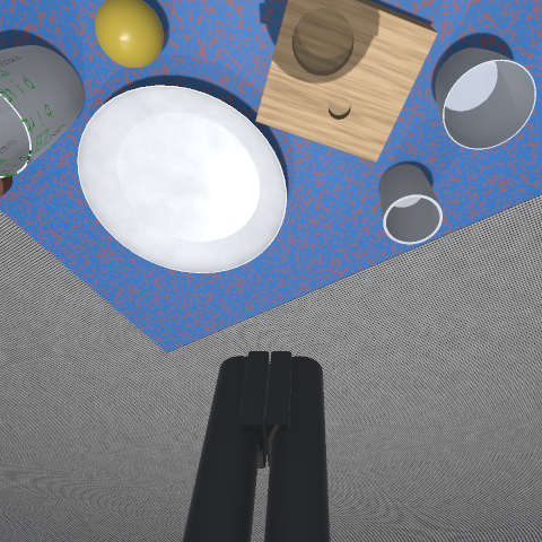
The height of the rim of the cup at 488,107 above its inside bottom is 7 centimeters.
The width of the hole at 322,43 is 5 centimeters.
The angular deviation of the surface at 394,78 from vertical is 90°.
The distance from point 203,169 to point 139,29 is 15 centimeters.
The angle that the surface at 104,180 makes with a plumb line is 59°.
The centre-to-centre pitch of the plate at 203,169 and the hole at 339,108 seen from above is 19 centimeters.
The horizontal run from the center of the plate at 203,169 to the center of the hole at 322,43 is 21 centimeters.
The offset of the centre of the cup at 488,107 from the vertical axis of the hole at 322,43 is 14 centimeters.
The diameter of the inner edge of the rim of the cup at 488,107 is 7 centimeters.
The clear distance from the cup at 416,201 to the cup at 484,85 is 6 centimeters.
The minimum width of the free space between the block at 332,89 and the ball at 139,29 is 10 centimeters.
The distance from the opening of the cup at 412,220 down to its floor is 7 centimeters.
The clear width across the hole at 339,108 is 2 centimeters.
